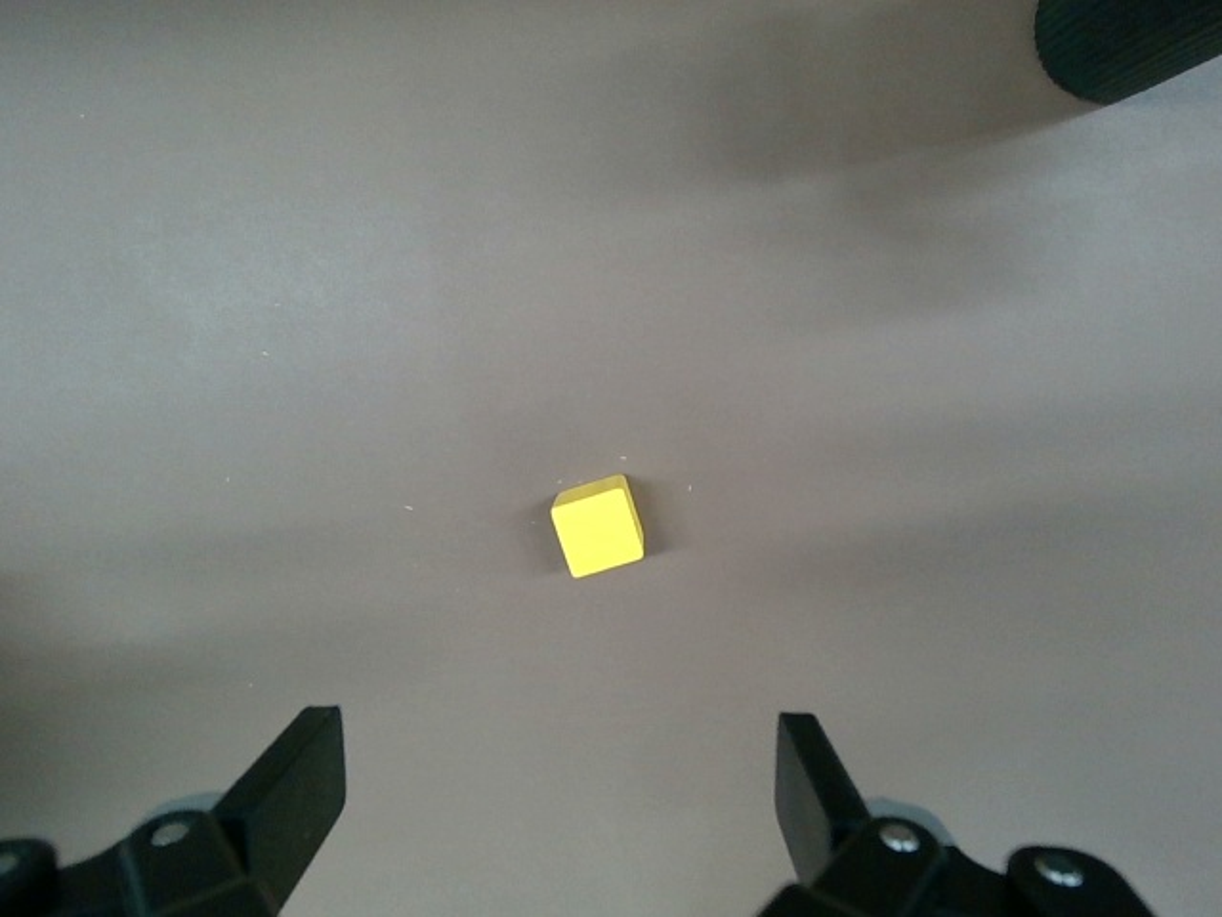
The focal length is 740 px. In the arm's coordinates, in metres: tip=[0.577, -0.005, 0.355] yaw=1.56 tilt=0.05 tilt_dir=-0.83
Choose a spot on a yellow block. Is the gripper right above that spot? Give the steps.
Yellow block: at (596, 520)
Spot straight below the gripper: (613, 473)
Error right in the image ≈ -0.010 m
Error up in the image ≈ -0.024 m
Image right, in the arm's axes = (cos(yaw), sin(yaw)) = (cos(1.56), sin(1.56)) = (0.011, 1.000)
Image up, in the arm's axes = (-sin(yaw), cos(yaw)) = (-1.000, 0.011)
Move = error right × image right + error up × image up = -0.010 × (0.011, 1.000) + (-0.024) × (-1.000, 0.011) = (0.024, -0.010) m
Goal = tip + move = (0.577, -0.005) + (0.024, -0.010) = (0.601, -0.015) m
Length of the move = √(0.024² + (-0.010)²) = 0.026 m
Lined up (within 0.02 m)? 0.026 ≥ 0.02, so no
